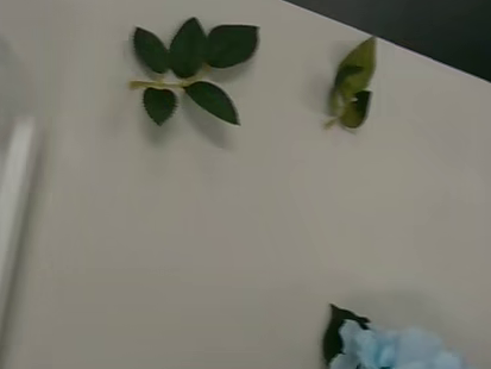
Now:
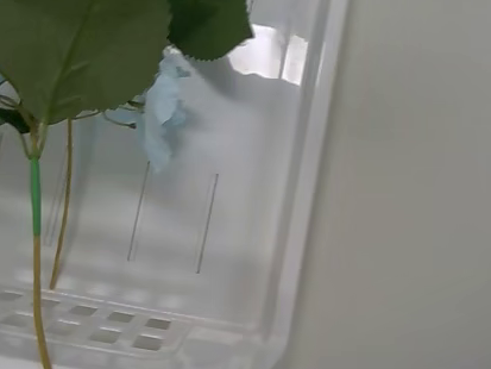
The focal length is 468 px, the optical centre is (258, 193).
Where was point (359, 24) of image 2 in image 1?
[45, 223]
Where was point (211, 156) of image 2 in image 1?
out of view
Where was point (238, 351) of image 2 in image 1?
out of view
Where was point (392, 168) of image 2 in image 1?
out of view
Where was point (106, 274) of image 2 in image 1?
out of view
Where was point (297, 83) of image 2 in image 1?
out of view
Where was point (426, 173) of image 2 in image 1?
out of view
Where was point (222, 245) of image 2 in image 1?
out of view
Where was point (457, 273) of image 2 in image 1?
out of view
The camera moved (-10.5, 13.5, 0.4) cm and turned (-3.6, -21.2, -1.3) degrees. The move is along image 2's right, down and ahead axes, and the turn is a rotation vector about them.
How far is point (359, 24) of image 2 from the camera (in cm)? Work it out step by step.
Match in image 1: (45, 223)
Lens distortion: small
With the camera's turn undone = (45, 223) rotated by (3.6, 21.2, 1.3) degrees = (231, 189)
Parallax in y = 189 - 24 = 165 px
Pixels from centre = 189 - 193 = -4 px
Depth = (focal length × move down - pixels from centre × move ahead) / parallax = (468 × 13.5 - (-4) × 0.4) / 165 = (6318 - (-1.6)) / 165 = 6319.6 / 165 = 38.3 cm
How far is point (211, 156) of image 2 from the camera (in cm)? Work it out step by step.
Match in image 1: out of view, so can't triangulate
Estimated depth ≈ 34.8 cm
